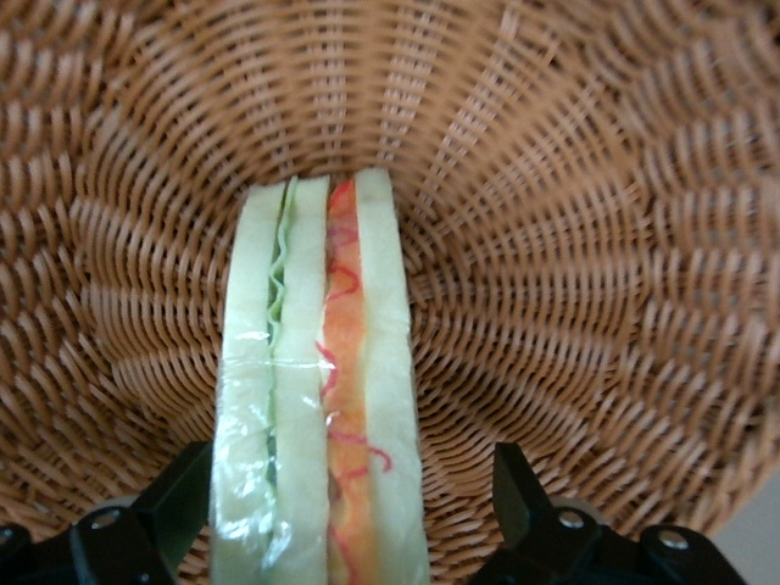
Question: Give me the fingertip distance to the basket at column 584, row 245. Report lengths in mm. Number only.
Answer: 110

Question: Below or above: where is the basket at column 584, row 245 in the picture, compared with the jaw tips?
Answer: above

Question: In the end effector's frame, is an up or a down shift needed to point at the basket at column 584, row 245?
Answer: up

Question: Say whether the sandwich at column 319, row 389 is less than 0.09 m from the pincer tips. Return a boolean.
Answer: true

